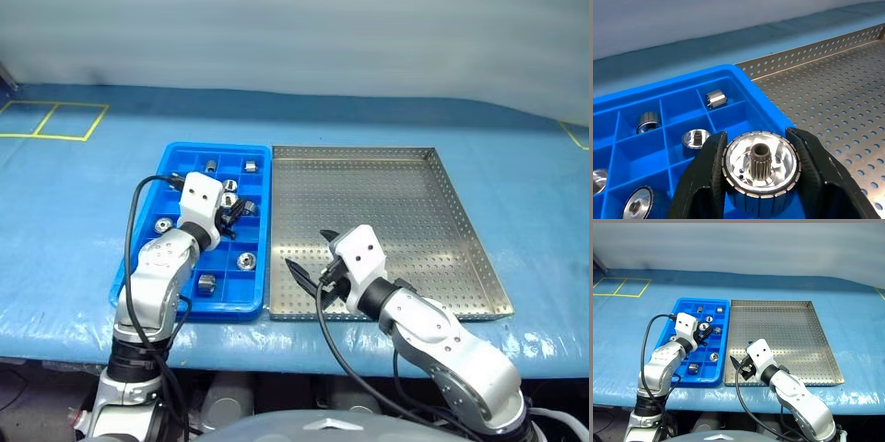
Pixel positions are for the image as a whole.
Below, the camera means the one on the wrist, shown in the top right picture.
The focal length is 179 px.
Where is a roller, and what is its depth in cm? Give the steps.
Location: (760, 171)
Edge pixels: (723, 174), (800, 174)
Size in the image = 800 - 723 = 77 px
Real size ~ 3.3 cm
Distance from the camera = focal length * real size / size in the image = 179 * 3.3 / 77 = 7.7 cm
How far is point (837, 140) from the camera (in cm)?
21.7
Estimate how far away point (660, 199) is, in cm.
14.5
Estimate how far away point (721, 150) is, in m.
0.088
